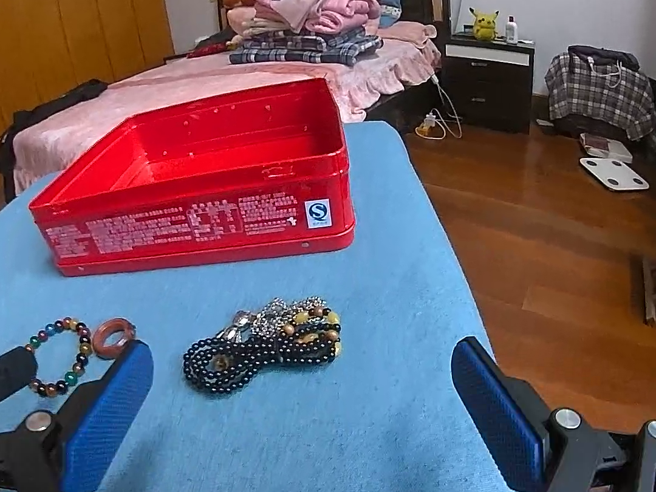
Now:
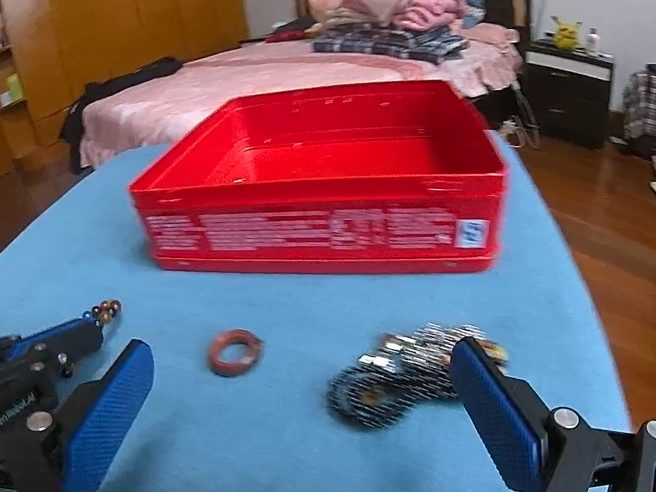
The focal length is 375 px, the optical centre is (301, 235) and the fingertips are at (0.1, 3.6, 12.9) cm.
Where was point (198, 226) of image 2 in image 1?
[85, 233]
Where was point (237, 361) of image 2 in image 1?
[114, 345]
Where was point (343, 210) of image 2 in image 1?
[197, 204]
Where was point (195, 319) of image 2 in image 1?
[85, 315]
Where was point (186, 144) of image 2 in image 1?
[85, 161]
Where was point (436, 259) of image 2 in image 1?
[289, 241]
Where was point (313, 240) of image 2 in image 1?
[178, 235]
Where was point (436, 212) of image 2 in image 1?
[279, 197]
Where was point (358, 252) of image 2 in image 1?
[217, 242]
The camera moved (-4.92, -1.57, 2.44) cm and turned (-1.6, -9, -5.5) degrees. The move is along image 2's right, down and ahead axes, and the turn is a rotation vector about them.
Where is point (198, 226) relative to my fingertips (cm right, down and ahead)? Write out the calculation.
In image 1: (85, 233)
Lens distortion: too large to triangulate
Depth by eye ≈ 23.3 cm
Right of the camera ≈ -6.6 cm
Down from the camera ≈ -0.6 cm
Offset = (right, down, depth) - fingertips = (-6.6, -0.6, 23.3) - (0.1, 3.6, 12.9) = (-6.7, -4.2, 10.4) cm
If I closed now, would that point be between the fingertips? no
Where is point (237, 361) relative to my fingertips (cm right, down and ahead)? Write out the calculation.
In image 1: (114, 345)
Lens distortion: too large to triangulate
Depth by eye ≈ 18.7 cm
Right of the camera ≈ -3.4 cm
Down from the camera ≈ 6.6 cm
Offset = (right, down, depth) - fingertips = (-3.4, 6.6, 18.7) - (0.1, 3.6, 12.9) = (-3.5, 3.0, 5.8) cm
If I closed now, would that point be between the fingertips? no
